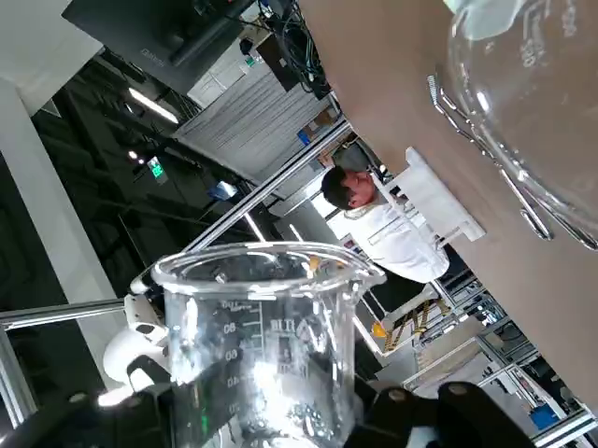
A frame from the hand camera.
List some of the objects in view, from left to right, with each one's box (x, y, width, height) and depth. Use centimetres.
black computer monitor: [63, 0, 187, 94], 93.0 cm
white plastic stand: [373, 147, 112, 110], 70.1 cm
metal tweezers: [431, 67, 167, 184], 40.2 cm

